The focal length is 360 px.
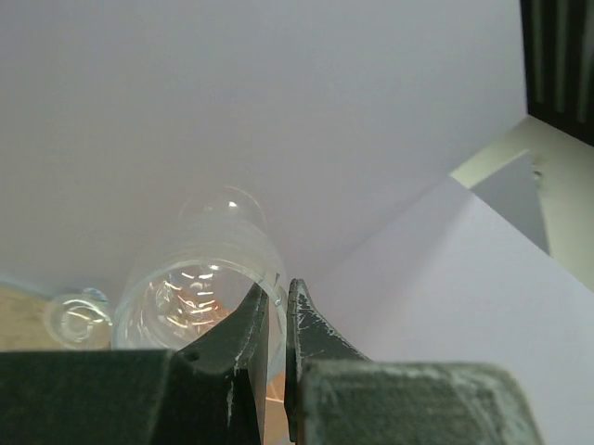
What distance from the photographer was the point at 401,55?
0.775 metres

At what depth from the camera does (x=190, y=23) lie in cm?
58.6

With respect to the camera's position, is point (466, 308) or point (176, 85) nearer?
point (176, 85)

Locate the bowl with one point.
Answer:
(200, 278)

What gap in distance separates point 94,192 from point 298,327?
735 mm

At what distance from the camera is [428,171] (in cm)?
105.6

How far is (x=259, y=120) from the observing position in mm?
743

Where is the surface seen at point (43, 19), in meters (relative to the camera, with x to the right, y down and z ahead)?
(-0.370, -0.296, 0.512)

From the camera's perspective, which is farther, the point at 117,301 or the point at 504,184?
the point at 504,184

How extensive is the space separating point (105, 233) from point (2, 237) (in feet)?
0.571

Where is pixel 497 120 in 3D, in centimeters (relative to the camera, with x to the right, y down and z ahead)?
(56.5, -30.3, 103.5)

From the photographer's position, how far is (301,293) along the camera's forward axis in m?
0.123

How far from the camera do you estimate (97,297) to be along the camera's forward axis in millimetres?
789

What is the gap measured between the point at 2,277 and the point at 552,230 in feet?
7.841

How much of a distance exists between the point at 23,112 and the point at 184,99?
0.251 metres

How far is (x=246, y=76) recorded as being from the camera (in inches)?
26.63

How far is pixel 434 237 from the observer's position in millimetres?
1030
